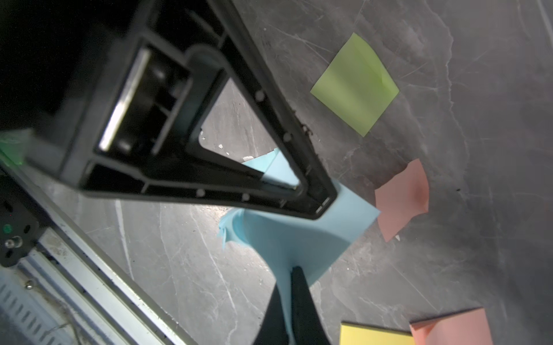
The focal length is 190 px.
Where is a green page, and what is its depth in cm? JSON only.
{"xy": [356, 88], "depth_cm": 20.7}
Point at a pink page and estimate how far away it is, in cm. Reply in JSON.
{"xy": [402, 197], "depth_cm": 20.3}
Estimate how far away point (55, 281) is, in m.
0.231
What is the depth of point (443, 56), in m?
0.201
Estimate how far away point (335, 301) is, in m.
0.208
